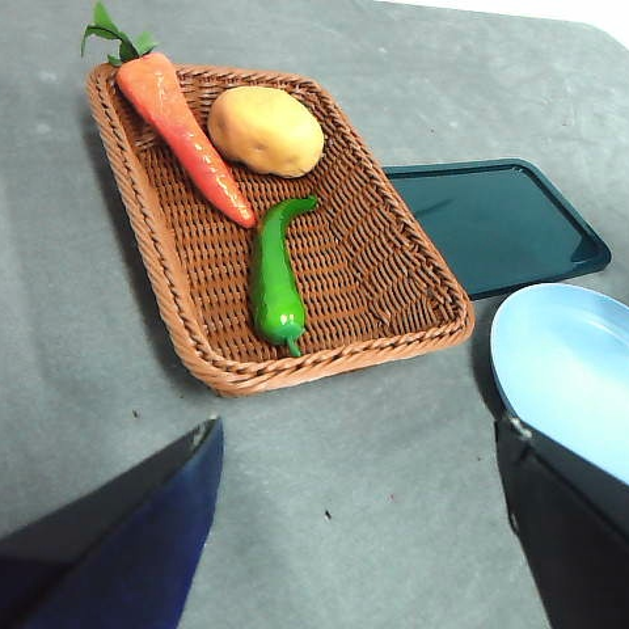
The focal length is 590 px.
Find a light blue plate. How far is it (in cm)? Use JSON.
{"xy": [608, 395], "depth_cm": 47.1}
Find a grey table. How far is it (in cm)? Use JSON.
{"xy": [366, 498], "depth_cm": 35.0}
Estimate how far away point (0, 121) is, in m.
0.444
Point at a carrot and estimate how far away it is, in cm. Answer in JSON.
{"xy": [184, 125], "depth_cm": 41.7}
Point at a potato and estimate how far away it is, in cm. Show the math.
Position in the image: (267, 129)
Edge pixels: (207, 120), (324, 140)
Size in pixels = sqrt((324 - 207)^2 + (140 - 120)^2) = 119 px
Real size: about 9.0 cm
Distance = focal length * real size / size in pixels = 590 * 9.0 / 119 = 44.6 cm
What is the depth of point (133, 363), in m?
0.355
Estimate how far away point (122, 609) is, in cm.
8.6
